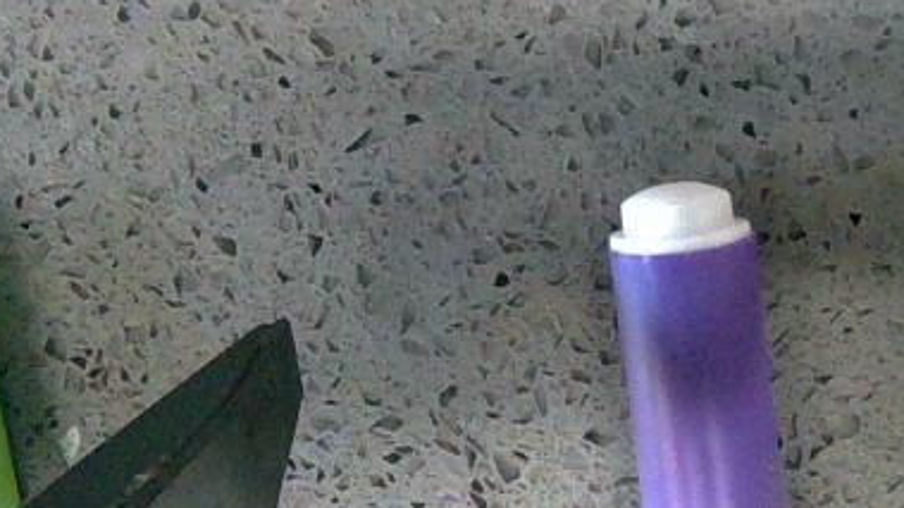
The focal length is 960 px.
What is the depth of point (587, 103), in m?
0.11
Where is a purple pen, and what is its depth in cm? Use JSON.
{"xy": [685, 256], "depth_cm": 9.7}
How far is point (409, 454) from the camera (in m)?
0.11
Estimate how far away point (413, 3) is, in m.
0.11
